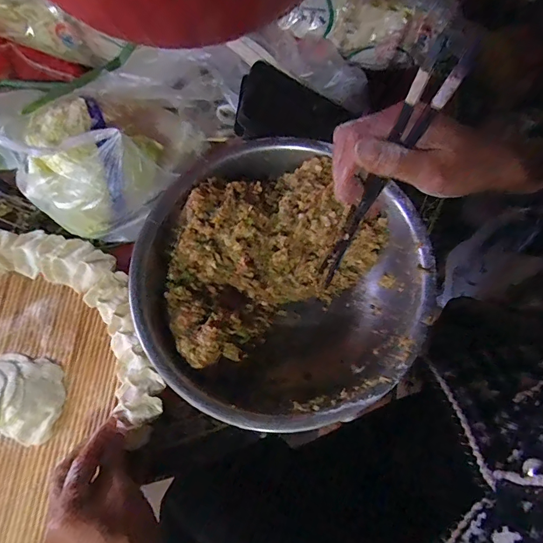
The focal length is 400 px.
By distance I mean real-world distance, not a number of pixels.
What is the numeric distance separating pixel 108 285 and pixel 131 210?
82 mm

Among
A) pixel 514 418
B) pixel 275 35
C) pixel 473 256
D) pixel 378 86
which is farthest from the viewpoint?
pixel 473 256

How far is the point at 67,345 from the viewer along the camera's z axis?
0.43 meters

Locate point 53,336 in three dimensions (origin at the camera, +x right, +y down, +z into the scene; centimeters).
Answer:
(-23.0, 7.0, 43.2)

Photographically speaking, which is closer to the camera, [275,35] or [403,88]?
[275,35]

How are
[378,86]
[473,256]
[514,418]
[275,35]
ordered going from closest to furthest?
[514,418]
[275,35]
[378,86]
[473,256]

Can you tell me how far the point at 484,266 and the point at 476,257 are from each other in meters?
0.03

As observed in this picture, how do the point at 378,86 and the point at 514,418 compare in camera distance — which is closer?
the point at 514,418

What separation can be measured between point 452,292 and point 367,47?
25.64 inches

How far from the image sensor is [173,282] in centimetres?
39.5

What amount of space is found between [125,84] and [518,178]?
1.275ft

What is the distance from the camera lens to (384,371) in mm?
331

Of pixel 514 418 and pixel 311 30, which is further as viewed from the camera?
pixel 311 30

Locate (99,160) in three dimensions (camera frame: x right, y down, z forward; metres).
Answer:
(-0.157, -0.101, 0.377)

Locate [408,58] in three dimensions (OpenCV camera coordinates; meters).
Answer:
(0.160, -0.247, 0.465)

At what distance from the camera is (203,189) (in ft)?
1.27

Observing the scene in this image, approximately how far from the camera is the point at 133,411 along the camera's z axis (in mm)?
379

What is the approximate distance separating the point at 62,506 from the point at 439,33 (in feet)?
1.88

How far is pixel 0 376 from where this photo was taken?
41.1 cm

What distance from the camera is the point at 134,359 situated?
398 millimetres

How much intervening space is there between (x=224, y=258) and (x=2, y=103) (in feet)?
0.86

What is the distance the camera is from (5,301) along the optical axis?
444 mm

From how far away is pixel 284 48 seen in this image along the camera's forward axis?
0.43m
